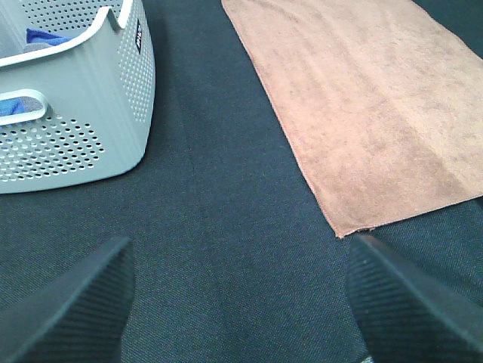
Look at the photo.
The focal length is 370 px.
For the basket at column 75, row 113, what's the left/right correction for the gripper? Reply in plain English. Roughly 15.8 cm to the left.
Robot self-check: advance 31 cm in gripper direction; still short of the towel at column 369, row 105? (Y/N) Y
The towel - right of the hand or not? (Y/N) Y
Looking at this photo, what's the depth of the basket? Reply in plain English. Roughly 36.9 cm.
